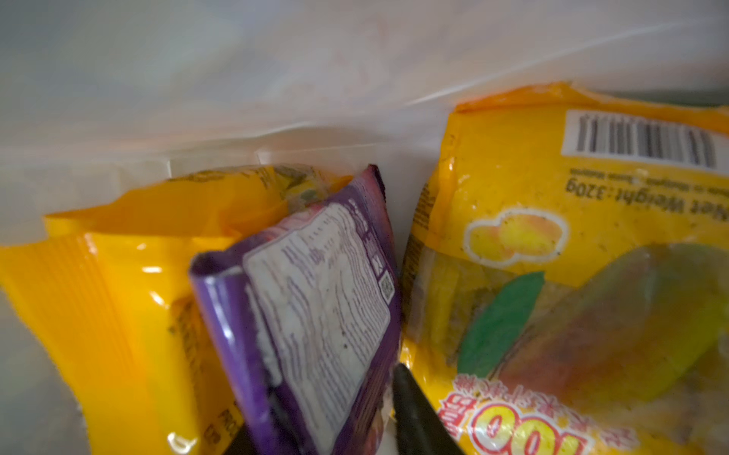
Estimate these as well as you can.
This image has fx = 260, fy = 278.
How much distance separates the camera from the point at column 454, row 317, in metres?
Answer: Maybe 0.113 meters.
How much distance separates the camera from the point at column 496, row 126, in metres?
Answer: Maybe 0.106 meters.
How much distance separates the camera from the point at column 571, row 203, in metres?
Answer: Maybe 0.094 meters.
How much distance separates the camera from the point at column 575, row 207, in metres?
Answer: Maybe 0.094 meters.
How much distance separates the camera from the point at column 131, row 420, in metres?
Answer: Maybe 0.066 meters.
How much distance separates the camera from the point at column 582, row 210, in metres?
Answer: Maybe 0.094 meters.
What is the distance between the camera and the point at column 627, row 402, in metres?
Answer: It's about 0.100 meters away.
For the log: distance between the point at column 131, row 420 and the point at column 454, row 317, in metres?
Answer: They're about 0.114 meters apart.
